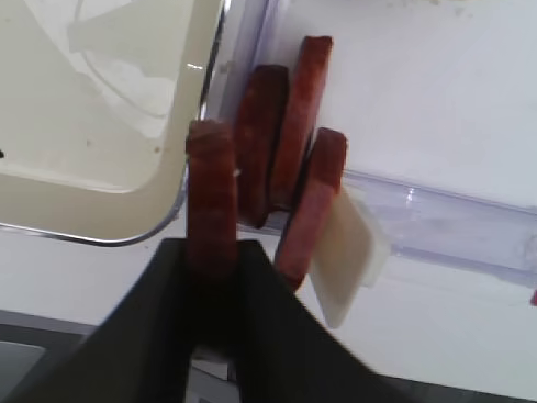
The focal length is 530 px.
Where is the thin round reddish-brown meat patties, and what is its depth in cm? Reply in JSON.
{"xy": [212, 200], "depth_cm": 10.2}
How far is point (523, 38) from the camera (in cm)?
21.3
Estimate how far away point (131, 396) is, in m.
0.064
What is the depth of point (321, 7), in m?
0.205
